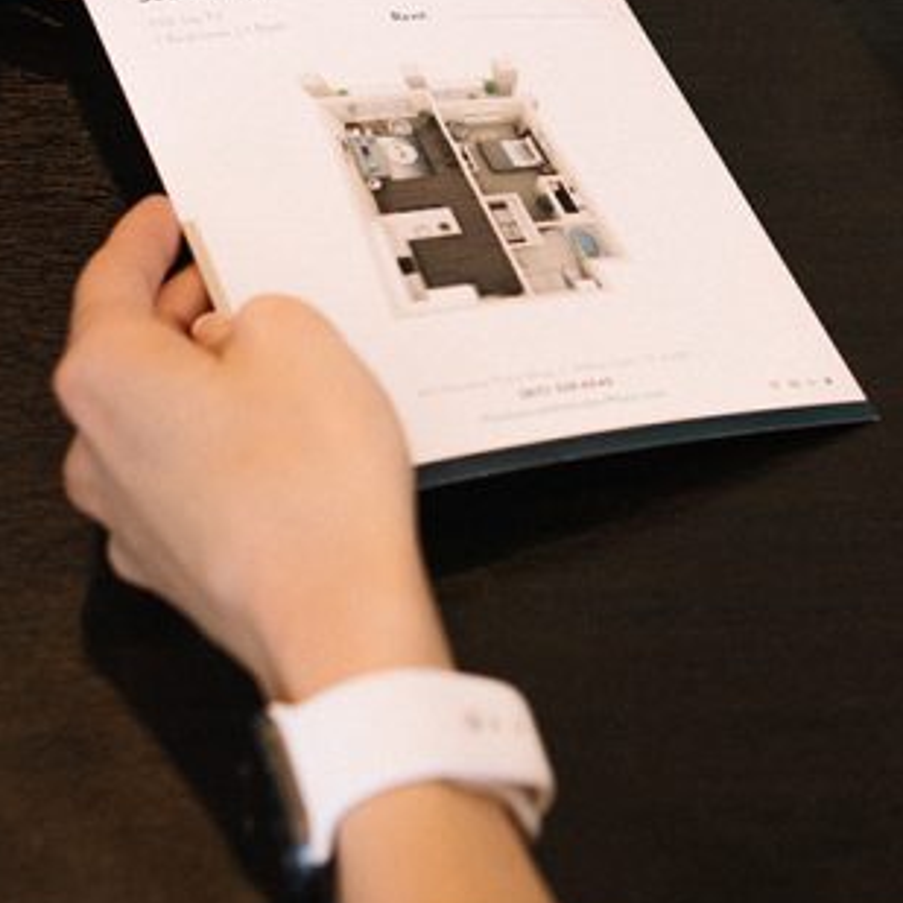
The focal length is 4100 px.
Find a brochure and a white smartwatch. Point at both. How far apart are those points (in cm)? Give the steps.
Brochure: at (439, 141), depth ≈ 137.4 cm
White smartwatch: at (401, 749), depth ≈ 116.3 cm
Gap across the image ≈ 17.0 cm
Depth gap = 137.4 - 116.3 = 21.1 cm
Distance = √(gap across the image² + depth gap²) = √(17.0² + 21.1²) = 27.1 cm
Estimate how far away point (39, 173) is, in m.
1.400
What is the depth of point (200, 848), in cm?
119.7
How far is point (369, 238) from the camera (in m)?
1.336
